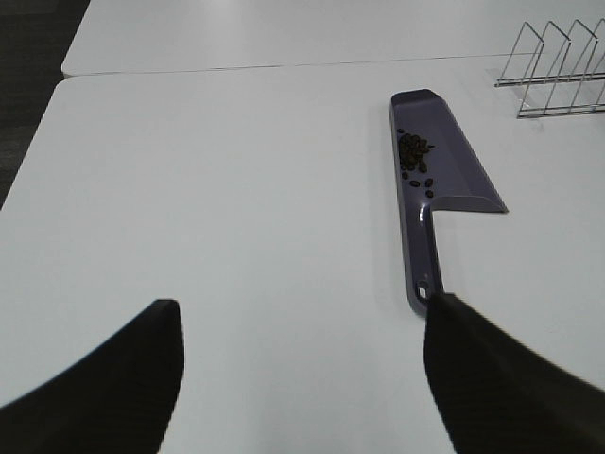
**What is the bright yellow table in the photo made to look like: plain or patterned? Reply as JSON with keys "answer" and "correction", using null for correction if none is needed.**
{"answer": "plain", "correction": "The table is white, not bright yellow."}

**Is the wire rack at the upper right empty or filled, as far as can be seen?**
Empty

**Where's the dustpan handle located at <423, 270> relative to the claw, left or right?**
right

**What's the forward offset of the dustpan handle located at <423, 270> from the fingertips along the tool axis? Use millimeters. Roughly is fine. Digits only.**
282

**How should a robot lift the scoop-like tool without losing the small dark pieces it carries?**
Grip it firmly by its handle and keep it level while lifting slowly.

